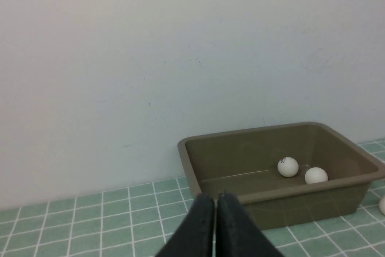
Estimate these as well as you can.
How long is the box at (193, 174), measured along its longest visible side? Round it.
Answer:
My estimate is 0.31 meters.
